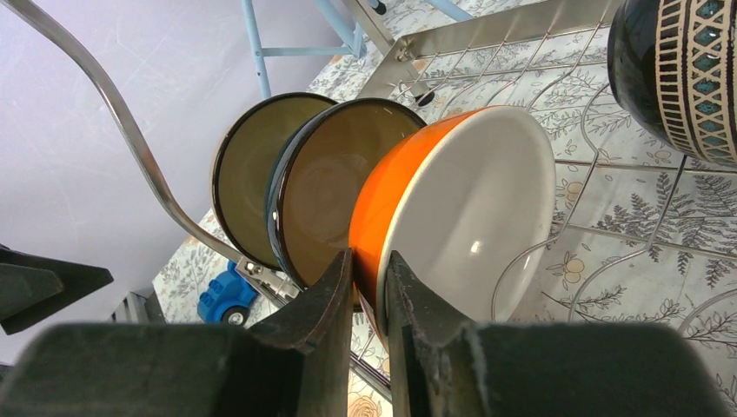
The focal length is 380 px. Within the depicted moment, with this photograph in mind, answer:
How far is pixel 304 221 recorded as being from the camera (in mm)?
198

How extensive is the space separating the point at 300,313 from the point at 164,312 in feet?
1.760

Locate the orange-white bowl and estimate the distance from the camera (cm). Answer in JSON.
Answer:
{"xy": [468, 200], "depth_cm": 17.5}

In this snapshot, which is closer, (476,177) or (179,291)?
(476,177)

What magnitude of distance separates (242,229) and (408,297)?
17.8 centimetres

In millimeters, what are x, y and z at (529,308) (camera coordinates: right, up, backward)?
(96, -59, -229)

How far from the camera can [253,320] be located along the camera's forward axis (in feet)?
1.279

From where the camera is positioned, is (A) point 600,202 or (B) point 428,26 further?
(B) point 428,26

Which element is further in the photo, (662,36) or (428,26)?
(428,26)

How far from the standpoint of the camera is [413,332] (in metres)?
0.070

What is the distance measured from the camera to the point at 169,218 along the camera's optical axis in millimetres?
649

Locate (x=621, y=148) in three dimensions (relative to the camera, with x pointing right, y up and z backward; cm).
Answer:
(17.0, 4.3, -25.3)

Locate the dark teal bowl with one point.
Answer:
(322,200)

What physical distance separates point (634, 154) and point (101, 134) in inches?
26.56

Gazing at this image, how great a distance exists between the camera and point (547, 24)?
0.302 m

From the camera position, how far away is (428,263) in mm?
175

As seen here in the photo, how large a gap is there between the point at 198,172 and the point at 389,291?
2.098ft

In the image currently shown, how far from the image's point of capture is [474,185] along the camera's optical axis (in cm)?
17.2

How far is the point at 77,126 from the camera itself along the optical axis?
54.9 cm
